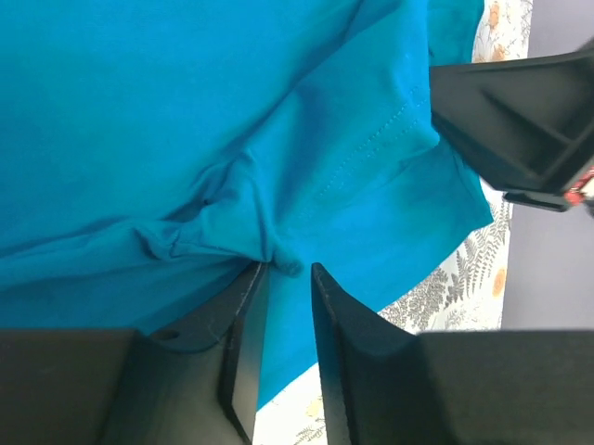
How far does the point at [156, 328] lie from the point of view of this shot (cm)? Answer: 12.5 cm
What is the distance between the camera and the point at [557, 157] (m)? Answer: 0.164 m
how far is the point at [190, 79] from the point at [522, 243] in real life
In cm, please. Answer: 44.3 cm
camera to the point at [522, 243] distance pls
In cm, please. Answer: 43.0 cm
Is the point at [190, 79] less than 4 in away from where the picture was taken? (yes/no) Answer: no
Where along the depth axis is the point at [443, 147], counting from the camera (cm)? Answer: 24.3 cm
